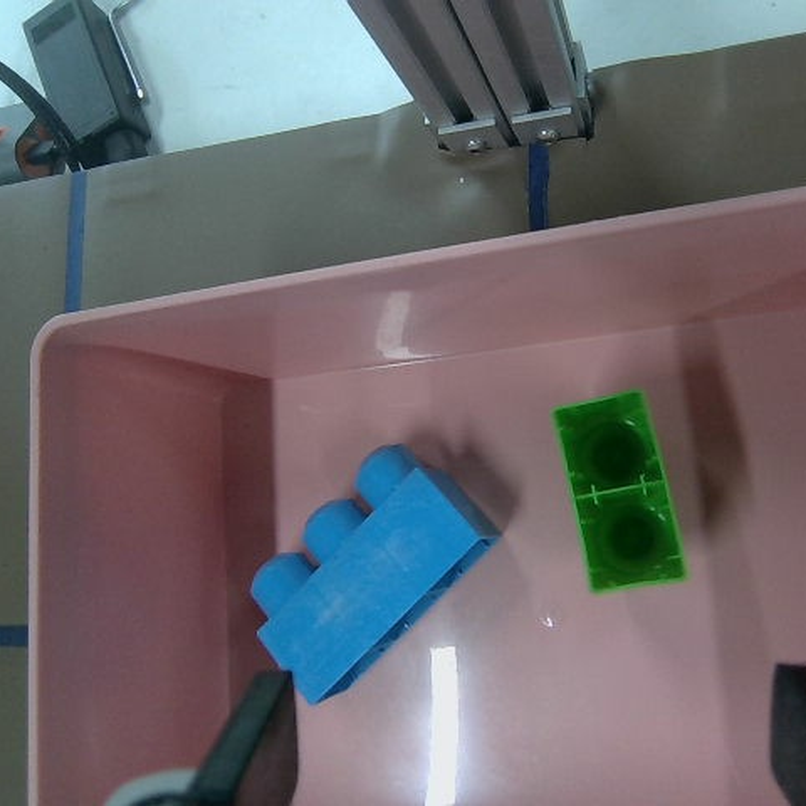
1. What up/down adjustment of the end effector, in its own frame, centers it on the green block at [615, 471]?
Up 21 millimetres.
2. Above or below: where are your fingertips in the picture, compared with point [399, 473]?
Below.
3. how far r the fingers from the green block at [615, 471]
126 millimetres.
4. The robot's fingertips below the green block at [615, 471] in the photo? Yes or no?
Yes.
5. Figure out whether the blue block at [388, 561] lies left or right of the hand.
Left.
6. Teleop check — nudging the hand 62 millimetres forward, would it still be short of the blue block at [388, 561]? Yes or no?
Yes.
